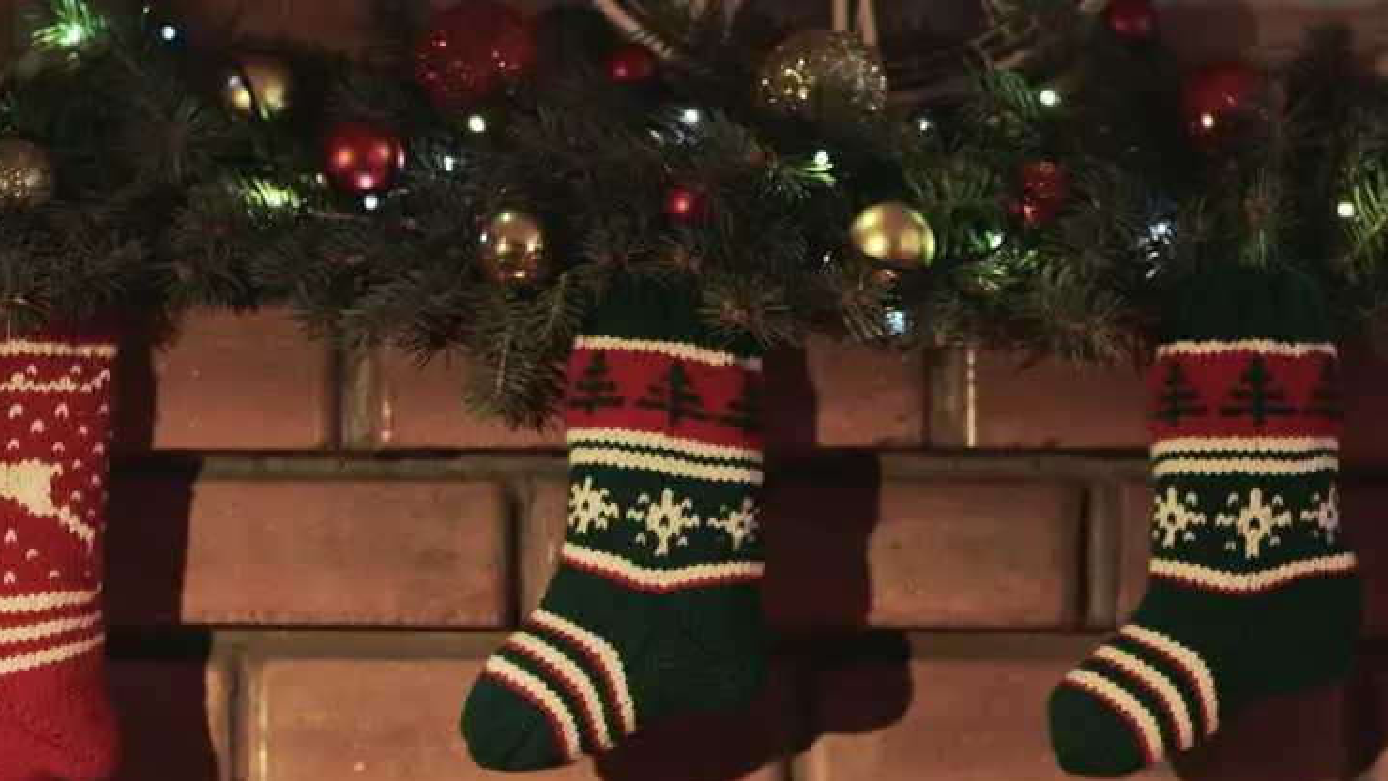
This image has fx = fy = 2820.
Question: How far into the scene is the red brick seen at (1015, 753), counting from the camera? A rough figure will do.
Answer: Its depth is about 132cm.

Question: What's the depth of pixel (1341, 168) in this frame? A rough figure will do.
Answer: That's 125cm.

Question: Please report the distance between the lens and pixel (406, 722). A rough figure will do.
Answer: 131cm or so.

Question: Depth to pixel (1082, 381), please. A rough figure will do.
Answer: The camera is 131cm from pixel (1082, 381).

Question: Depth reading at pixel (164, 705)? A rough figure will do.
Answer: It's 131cm away.

